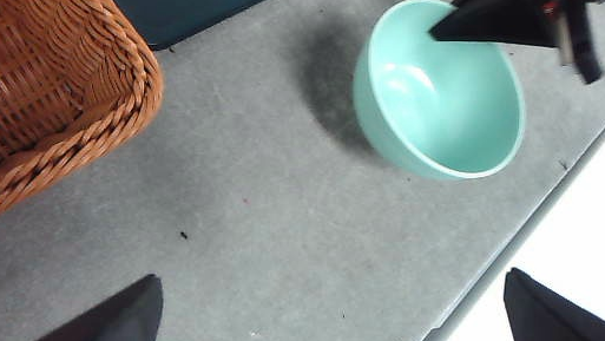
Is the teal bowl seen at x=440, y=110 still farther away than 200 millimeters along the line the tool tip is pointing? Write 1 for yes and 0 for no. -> 1
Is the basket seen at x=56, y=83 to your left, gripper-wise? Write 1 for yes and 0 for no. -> 1
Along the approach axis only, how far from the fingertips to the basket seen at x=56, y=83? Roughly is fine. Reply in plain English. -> Along the gripper's pointing direction, the basket seen at x=56, y=83 lies ahead of the fingertips by 0.20 meters.
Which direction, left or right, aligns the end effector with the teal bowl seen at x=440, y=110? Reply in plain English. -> With the gripper as reference, the teal bowl seen at x=440, y=110 sits to the right.
